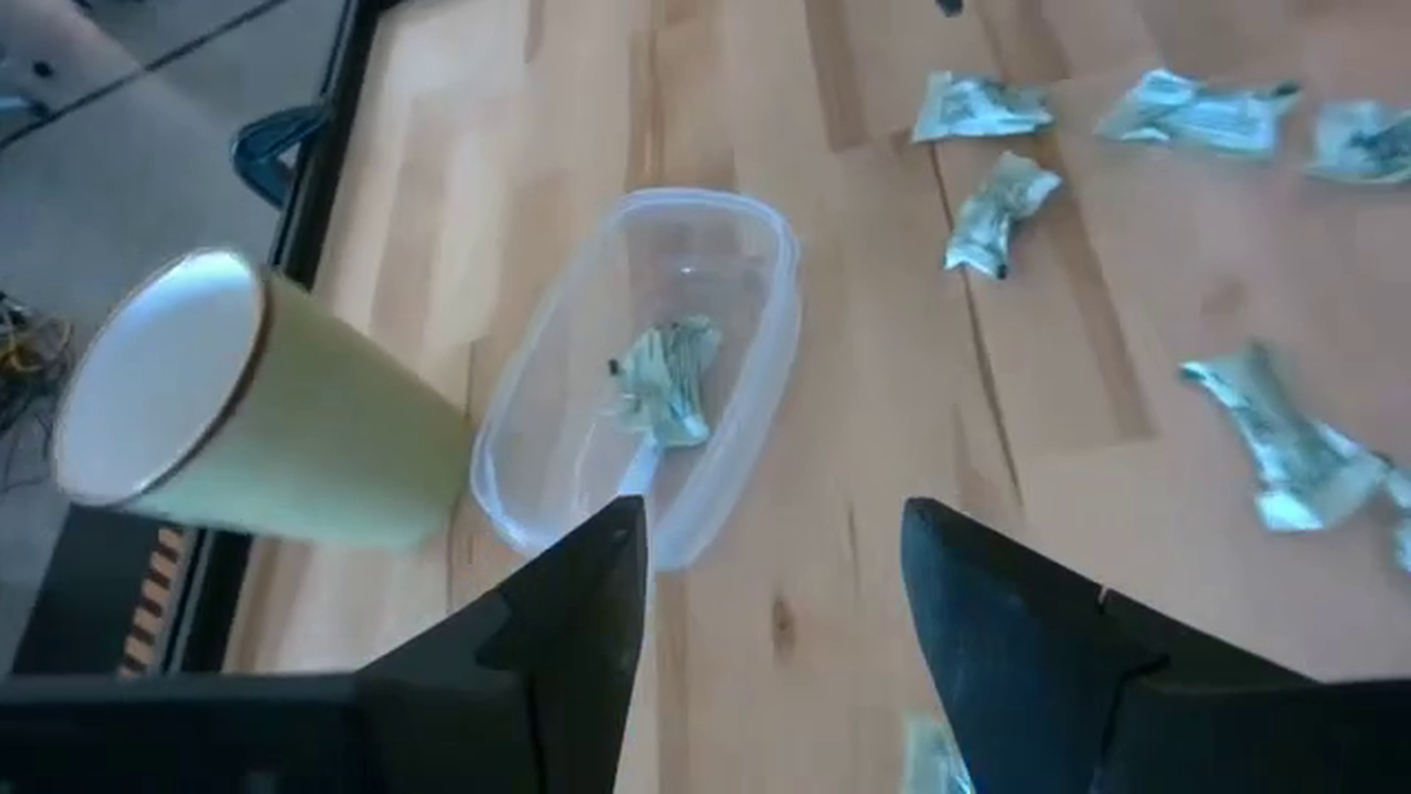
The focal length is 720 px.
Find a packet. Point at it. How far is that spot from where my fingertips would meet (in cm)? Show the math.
Where the fingertips would meet: at (777, 528), depth: about 11.0 cm
Packet: at (669, 380), depth: about 27.8 cm
Ahead = object depth - fingertip depth = 27.8 - 11.0 = 16.8 cm
Right of the fingertips: about -2.7 cm
Down from the fingertips: about -2.8 cm
Straight-line distance = sqrt(ahead^2 + right^2 + down^2) = sqrt(16.8^2 + (-2.7)^2 + (-2.8)^2) = 17.2 cm
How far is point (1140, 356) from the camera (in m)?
0.232
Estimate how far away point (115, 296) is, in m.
2.242
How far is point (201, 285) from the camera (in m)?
0.249
